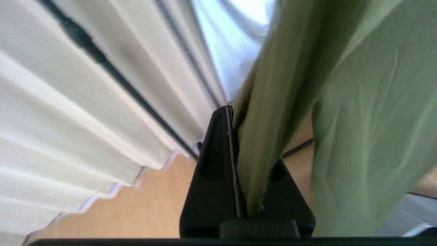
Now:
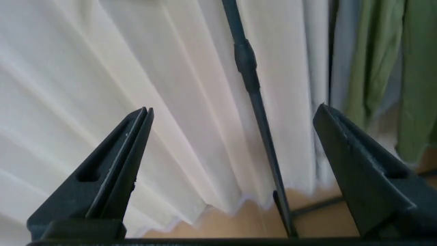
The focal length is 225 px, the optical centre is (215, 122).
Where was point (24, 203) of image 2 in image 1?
out of view
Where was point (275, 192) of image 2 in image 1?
[200, 143]
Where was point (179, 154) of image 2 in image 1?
[91, 126]
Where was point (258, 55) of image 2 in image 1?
[128, 22]
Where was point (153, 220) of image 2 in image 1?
[93, 191]
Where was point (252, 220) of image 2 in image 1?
[183, 170]
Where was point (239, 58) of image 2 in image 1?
[69, 33]
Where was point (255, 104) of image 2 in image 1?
[108, 70]
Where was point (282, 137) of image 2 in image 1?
[184, 94]
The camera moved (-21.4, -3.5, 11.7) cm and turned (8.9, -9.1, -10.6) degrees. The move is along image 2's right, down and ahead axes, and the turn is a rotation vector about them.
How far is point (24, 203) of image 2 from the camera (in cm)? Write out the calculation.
Match in image 1: out of view, so can't triangulate
Depth ≈ 85.7 cm
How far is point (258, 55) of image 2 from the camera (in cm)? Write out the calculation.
Match in image 1: (128, 22)
Lens distortion: small
With the camera's turn undone = (128, 22) rotated by (-8.9, 9.1, 10.6) degrees = (185, 55)
Shift in x = 185 - 258 = -73 px
Pixels from centre = 185 - 215 = -30 px
Depth = (focal length · move right - pixels from centre · move ahead) / shift = (225 · (-21.4) - (-30) · 11.7) / (-73) = (-4815 - (-351)) / (-73) = -4464 / (-73) = 61.2 cm
